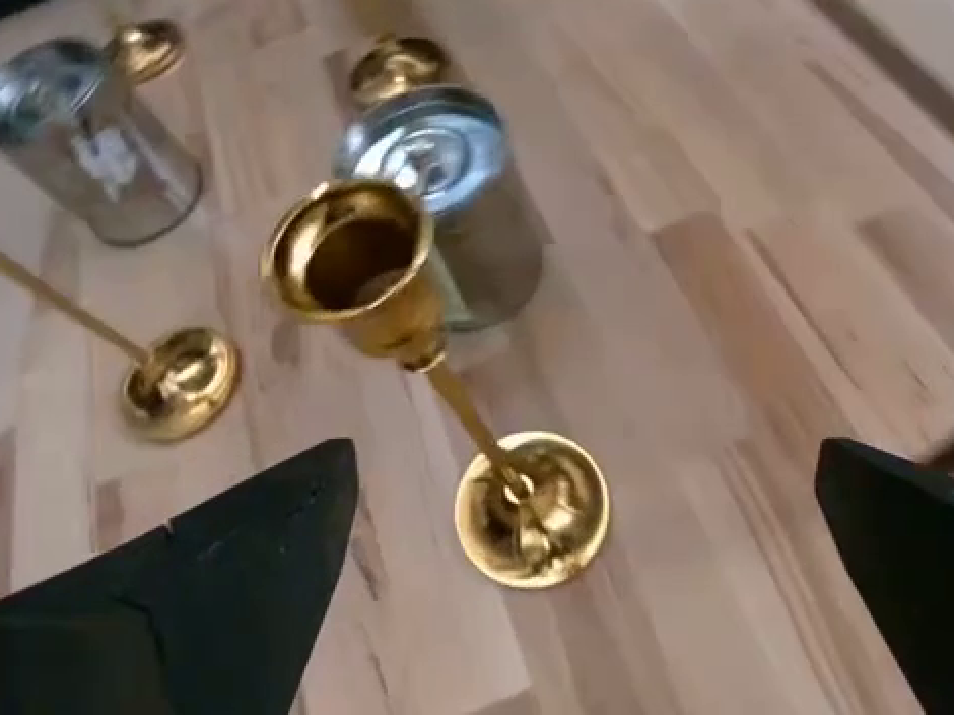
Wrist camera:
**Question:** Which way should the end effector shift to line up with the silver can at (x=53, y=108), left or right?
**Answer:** left

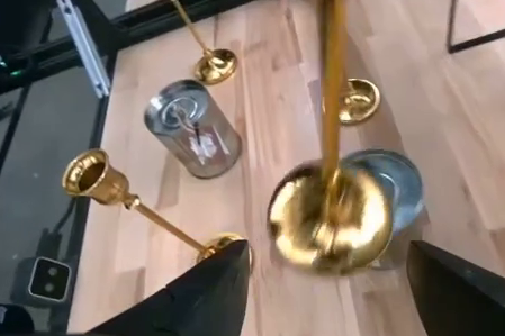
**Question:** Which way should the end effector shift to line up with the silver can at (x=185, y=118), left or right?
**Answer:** left

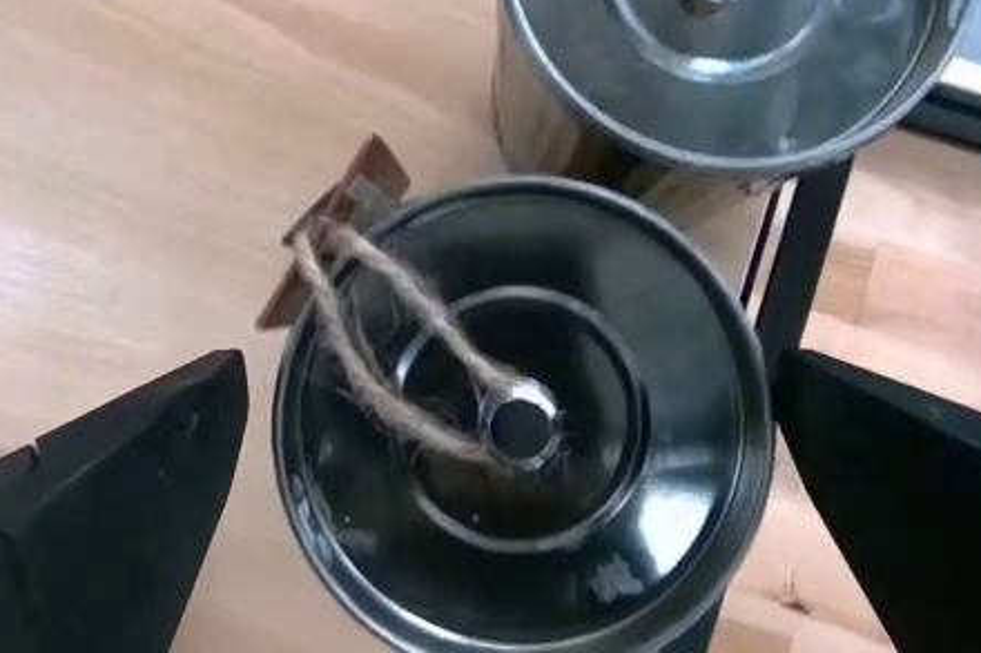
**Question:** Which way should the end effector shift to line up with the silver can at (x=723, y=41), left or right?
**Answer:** right

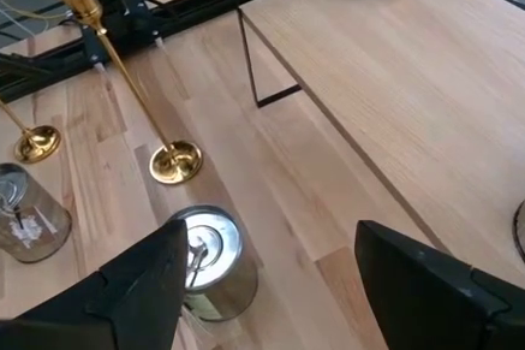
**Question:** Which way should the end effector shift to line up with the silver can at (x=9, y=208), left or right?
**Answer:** left

